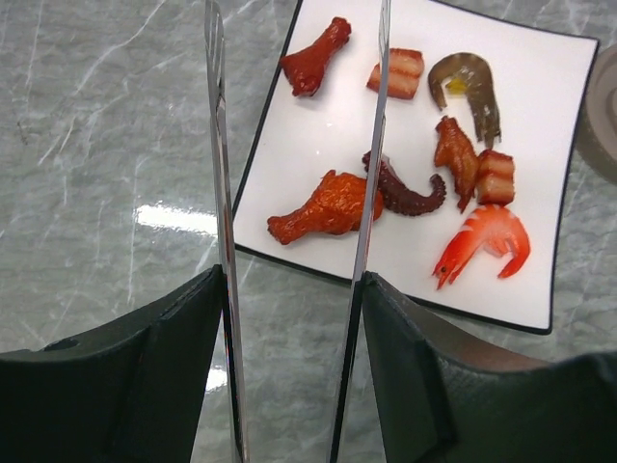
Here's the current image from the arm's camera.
- To place a caption next to the greyish-brown lid outside the gap between the greyish-brown lid and the gripper, should it sit to the right or left of the greyish-brown lid? Answer in JSON.
- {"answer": "right"}
- After mirroring the image top-to-bottom, is the greyish-brown lid on the left or right side? Answer in JSON.
- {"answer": "right"}
